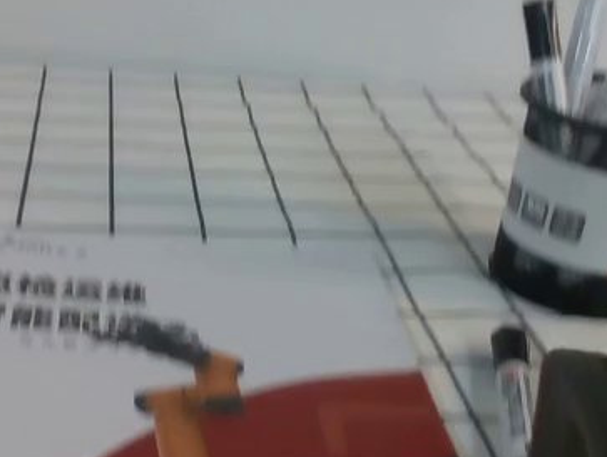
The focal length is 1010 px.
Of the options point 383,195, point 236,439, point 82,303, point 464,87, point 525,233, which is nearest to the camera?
point 236,439

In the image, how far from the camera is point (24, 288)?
1.467 feet

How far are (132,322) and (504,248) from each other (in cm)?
19.3

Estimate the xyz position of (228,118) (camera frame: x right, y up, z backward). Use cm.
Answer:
(-5.1, 7.6, -69.0)

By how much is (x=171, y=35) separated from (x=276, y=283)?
0.329 m

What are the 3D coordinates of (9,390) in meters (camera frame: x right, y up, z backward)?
(-0.112, -0.062, -0.381)

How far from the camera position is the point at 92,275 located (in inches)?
18.39

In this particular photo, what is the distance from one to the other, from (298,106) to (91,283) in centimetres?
30.5

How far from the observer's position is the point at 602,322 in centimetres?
49.5

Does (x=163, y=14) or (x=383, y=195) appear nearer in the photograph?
(x=383, y=195)

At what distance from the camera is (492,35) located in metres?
0.790

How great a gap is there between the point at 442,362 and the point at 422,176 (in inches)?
8.33

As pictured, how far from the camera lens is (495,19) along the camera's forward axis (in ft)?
2.570

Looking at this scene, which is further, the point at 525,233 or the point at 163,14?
the point at 163,14

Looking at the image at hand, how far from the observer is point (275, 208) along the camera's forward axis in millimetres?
568

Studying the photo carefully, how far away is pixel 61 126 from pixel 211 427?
1.067 feet

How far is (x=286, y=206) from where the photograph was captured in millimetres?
572

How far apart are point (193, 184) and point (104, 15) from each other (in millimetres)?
219

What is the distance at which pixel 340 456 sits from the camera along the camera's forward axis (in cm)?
37.3

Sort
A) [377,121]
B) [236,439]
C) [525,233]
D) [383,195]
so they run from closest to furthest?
1. [236,439]
2. [525,233]
3. [383,195]
4. [377,121]

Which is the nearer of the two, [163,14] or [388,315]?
[388,315]

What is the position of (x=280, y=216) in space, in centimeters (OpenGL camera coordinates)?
(-1.3, 0.6, -56.0)

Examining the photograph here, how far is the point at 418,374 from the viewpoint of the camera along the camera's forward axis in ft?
1.405
